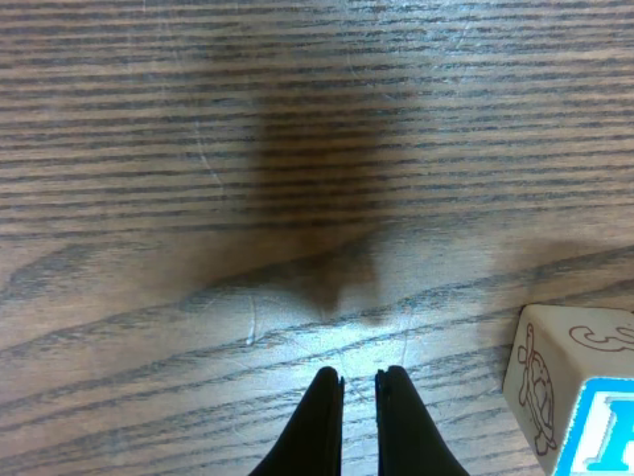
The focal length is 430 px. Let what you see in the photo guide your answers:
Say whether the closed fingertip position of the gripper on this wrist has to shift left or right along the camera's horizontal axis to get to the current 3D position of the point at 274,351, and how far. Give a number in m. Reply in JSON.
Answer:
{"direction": "left", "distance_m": 0.019}

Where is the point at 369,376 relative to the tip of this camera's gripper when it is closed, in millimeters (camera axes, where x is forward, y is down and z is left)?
(22, 4, -7)

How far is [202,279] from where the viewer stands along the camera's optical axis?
10.9 cm

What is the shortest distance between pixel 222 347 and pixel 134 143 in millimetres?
55

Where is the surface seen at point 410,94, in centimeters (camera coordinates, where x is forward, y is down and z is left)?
(9.2, -3.1, -2.0)

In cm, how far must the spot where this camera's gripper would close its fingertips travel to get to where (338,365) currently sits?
2.1

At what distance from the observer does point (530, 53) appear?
0.09 meters

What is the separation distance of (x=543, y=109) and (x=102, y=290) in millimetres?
114

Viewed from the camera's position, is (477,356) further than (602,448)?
Yes

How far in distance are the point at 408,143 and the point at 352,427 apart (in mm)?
81

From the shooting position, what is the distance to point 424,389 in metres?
0.12

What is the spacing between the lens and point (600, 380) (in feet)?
0.26

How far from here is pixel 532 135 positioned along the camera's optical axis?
94 mm

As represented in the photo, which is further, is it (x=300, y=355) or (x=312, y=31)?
(x=300, y=355)

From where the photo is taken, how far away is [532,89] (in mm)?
90

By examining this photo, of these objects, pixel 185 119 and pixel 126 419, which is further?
pixel 126 419

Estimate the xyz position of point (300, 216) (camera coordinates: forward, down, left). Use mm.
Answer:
(103, -5, 4)

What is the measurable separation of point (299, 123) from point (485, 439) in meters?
0.10

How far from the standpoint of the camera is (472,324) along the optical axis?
0.11 meters

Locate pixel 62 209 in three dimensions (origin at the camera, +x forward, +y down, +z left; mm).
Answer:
(105, -7, 59)

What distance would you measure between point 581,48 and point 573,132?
0.02 m

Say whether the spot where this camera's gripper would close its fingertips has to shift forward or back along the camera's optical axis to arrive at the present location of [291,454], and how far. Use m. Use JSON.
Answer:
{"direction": "back", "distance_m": 0.035}

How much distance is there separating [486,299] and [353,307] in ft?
0.11

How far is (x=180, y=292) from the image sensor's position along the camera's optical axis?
0.11 metres

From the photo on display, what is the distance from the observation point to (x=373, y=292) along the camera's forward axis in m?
0.11
